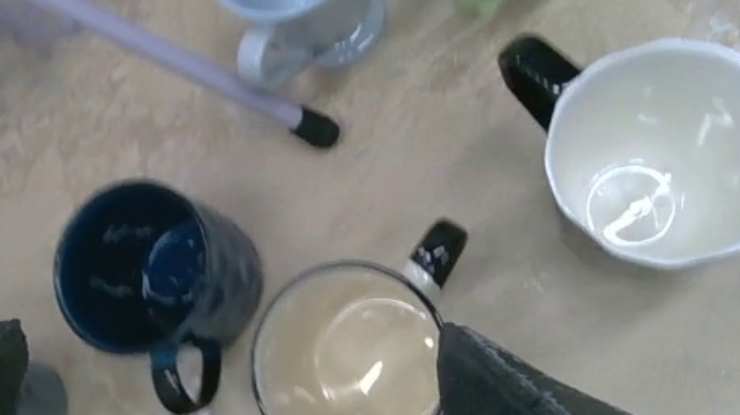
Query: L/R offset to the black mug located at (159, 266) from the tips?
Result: left by 5.8 centimetres
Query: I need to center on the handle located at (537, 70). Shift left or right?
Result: right
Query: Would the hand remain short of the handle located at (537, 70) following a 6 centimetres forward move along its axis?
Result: yes
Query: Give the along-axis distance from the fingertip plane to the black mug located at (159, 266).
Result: 18.3 centimetres
